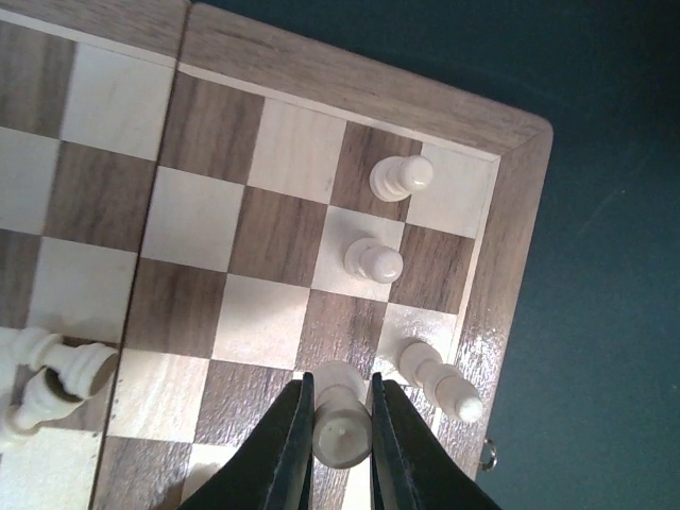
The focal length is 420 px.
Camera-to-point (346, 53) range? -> about 146mm
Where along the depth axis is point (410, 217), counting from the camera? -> about 156mm
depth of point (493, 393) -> about 171mm
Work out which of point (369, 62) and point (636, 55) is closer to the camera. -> point (369, 62)
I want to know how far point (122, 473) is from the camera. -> about 141mm
